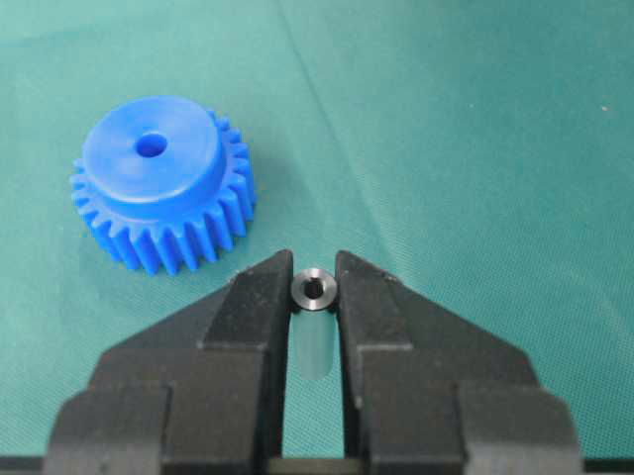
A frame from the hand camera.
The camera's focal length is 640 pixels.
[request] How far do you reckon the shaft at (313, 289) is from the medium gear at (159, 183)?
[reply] 132 mm
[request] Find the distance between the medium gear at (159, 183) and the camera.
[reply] 258 mm
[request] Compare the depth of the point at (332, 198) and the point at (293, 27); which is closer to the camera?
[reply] The point at (332, 198)
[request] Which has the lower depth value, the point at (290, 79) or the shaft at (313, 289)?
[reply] The shaft at (313, 289)
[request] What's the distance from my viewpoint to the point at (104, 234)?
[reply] 271 mm
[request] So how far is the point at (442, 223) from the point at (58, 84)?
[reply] 224 mm
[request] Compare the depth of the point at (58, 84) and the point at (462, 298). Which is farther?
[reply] The point at (58, 84)
